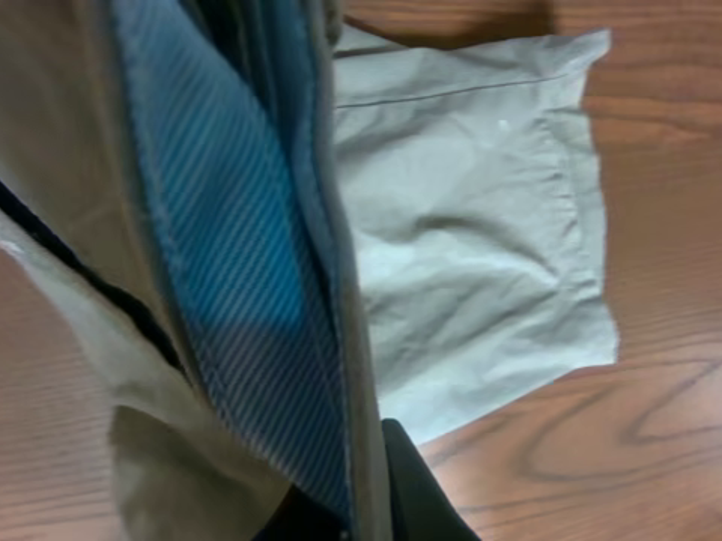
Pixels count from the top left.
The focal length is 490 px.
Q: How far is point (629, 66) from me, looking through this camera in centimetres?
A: 32.5
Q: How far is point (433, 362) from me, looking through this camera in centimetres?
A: 32.7
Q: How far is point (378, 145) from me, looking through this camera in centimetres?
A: 29.5
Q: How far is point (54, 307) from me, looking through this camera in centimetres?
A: 25.5
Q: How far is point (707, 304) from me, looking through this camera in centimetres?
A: 38.3
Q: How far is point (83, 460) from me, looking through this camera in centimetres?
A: 27.9
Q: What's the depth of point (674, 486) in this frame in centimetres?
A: 41.0
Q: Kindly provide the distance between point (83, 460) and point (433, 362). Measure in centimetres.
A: 21.9
